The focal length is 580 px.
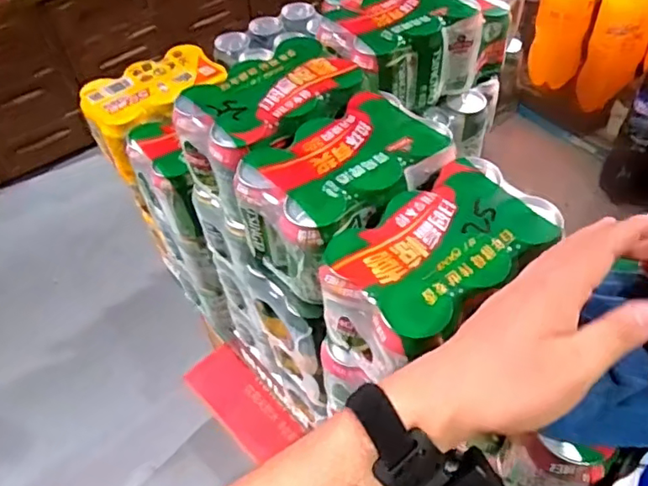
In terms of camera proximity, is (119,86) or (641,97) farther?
(641,97)

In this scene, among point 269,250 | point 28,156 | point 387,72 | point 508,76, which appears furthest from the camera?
point 28,156

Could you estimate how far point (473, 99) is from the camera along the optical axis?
0.81 m

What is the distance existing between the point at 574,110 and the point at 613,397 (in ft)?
3.50

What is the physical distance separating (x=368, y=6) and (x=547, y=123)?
0.70 metres

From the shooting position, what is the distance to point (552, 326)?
0.32 m

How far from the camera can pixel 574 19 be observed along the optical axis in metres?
1.18

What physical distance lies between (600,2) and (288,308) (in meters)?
0.96

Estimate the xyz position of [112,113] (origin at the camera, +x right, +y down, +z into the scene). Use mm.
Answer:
(-289, -177, 806)

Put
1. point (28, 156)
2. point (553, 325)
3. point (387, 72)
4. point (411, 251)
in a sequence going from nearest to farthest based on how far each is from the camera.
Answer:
point (553, 325) → point (411, 251) → point (387, 72) → point (28, 156)

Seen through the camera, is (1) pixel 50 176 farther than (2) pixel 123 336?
Yes

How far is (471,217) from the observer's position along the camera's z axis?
48.2cm

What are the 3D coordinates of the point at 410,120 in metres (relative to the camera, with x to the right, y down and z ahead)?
(0.086, -0.121, 0.567)

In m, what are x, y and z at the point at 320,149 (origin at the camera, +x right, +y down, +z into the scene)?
(-0.003, -0.090, 0.551)

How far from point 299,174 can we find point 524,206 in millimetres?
202

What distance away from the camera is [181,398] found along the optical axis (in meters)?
1.80

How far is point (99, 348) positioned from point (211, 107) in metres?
1.44

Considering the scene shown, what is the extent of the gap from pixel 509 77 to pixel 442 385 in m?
1.07

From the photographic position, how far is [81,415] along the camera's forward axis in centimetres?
180.3

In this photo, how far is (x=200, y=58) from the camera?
0.90 m

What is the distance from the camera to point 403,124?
0.57m

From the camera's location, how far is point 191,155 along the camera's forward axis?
0.65 meters
